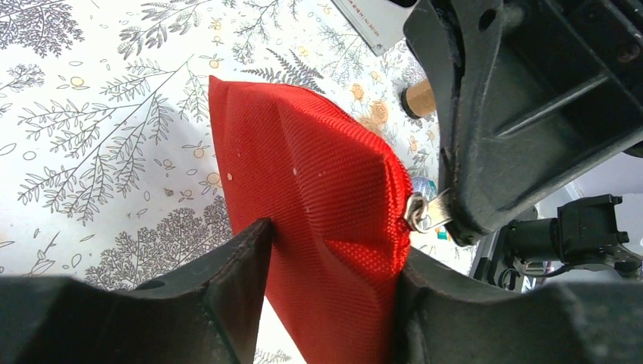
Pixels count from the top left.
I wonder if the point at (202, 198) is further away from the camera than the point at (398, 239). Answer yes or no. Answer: yes
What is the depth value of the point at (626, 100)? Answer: The distance between the lens and the point at (626, 100) is 110 millimeters.
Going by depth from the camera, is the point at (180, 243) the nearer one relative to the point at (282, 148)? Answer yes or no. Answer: no
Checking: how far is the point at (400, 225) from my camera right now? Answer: The distance between the camera and the point at (400, 225) comes out to 86 millimeters.
